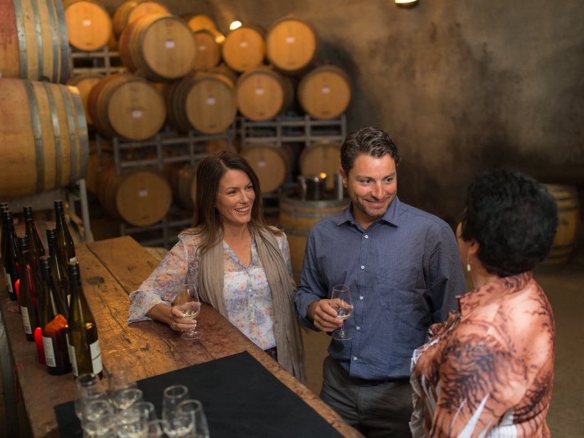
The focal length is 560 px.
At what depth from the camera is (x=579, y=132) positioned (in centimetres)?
601

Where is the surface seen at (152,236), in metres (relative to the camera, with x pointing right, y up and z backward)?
(-1.98, -0.25, -7.93)

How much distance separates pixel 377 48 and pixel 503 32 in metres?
2.01

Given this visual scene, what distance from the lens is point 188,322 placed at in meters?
2.16

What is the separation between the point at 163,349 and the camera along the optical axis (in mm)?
2119

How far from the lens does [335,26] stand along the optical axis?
8.50 meters

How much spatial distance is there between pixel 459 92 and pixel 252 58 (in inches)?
114

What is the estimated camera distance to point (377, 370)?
2.20 metres

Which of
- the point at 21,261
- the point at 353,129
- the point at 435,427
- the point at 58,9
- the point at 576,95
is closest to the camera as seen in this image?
the point at 435,427

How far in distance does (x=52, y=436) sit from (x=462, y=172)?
6.35m

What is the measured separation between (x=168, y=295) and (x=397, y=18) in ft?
20.5

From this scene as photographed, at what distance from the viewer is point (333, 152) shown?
779cm

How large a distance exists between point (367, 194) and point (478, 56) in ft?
17.2

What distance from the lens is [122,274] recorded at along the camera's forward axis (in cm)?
305

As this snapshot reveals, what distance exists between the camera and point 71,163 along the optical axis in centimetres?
400

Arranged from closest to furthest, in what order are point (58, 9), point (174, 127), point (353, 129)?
point (58, 9)
point (174, 127)
point (353, 129)

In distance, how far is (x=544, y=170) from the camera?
6.33 m

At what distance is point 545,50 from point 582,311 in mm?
2816

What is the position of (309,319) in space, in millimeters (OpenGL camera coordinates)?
(72, -418, -2329)

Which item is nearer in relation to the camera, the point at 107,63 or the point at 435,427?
the point at 435,427

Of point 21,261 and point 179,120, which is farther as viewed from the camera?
point 179,120

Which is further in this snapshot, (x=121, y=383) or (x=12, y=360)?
(x=12, y=360)

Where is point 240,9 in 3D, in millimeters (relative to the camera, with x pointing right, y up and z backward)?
(-943, 3802, -10152)
